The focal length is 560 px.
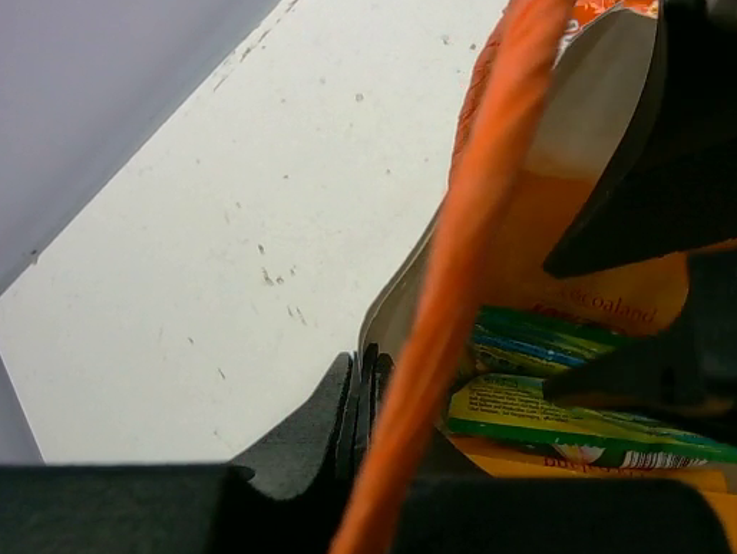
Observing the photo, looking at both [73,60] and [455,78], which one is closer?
[455,78]

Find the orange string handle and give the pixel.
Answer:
(476,224)

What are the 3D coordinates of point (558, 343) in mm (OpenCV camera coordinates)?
(84, 29, 242)

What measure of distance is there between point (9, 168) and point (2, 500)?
2.202 ft

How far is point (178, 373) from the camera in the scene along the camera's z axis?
0.519 meters

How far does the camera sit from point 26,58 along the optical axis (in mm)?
530

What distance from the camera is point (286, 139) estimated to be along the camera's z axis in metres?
0.538

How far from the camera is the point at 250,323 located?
0.501m

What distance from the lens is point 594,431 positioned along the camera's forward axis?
22.4 cm

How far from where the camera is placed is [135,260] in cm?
57.7

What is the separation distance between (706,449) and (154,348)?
0.467 metres

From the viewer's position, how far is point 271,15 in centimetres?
58.7

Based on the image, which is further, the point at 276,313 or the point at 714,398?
the point at 276,313

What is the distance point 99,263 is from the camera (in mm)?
597

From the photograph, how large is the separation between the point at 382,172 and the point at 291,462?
1.414ft

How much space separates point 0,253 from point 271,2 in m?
0.420

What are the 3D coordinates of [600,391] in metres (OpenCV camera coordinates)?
(0.062, 0.031, 0.146)

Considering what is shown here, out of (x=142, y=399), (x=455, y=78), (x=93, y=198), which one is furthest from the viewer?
(x=93, y=198)
